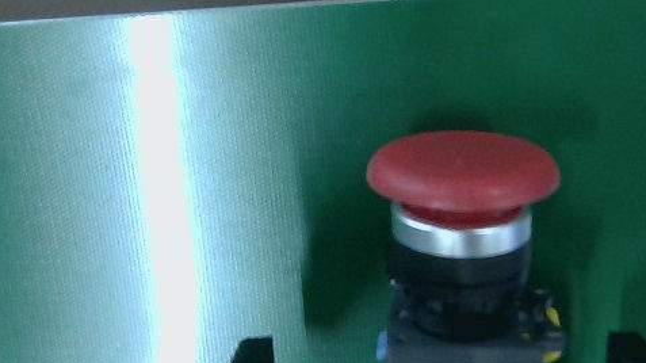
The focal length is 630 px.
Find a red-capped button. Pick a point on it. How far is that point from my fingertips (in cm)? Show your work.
Where the fingertips would meet: at (437, 356), depth ≈ 16.0 cm
Red-capped button: at (453, 178), depth ≈ 12.9 cm
Forward = object depth − fingertip depth = 12.9 − 16.0 = -3.1 cm
Right of the fingertips ≈ 0.1 cm
Down from the fingertips ≈ -4.8 cm
Distance = √(forward² + right² + down²) = √((-3.1)² + 0.1² + (-4.8)²) = 5.7 cm
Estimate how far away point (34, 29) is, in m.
0.154
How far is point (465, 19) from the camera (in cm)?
14.7
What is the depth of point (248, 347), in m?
0.142
